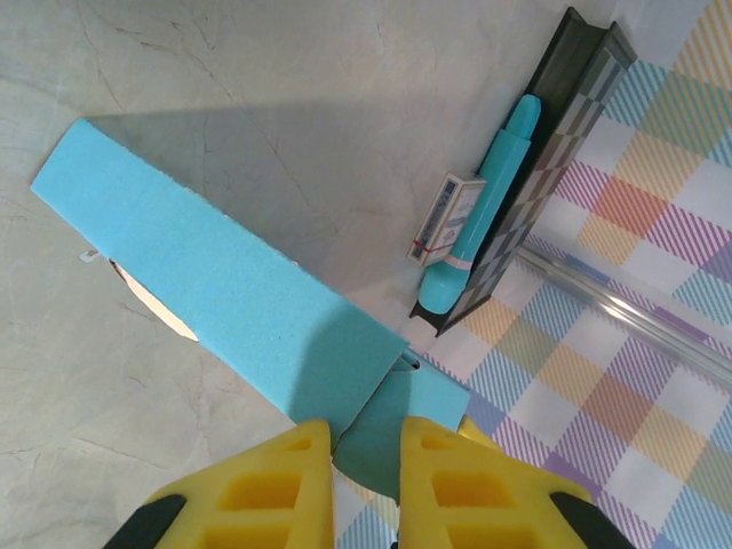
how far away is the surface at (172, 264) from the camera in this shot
11.6 cm
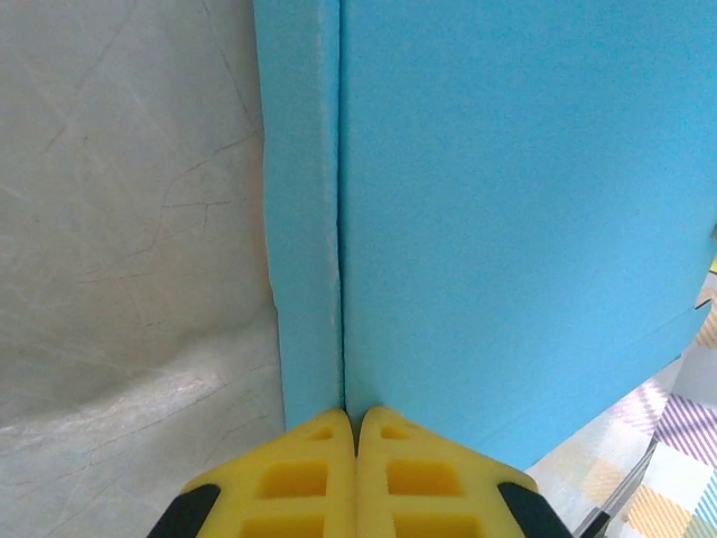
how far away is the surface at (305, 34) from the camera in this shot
6.6 cm
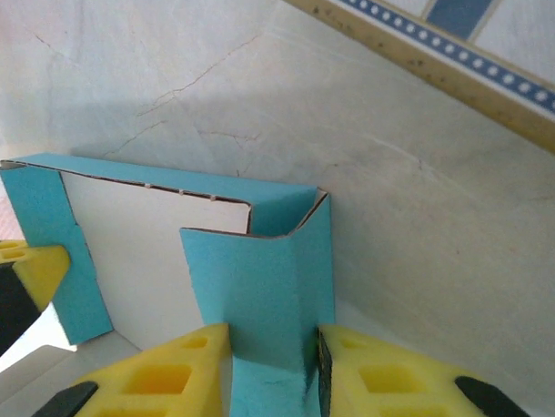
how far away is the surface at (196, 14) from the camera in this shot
10.6 cm
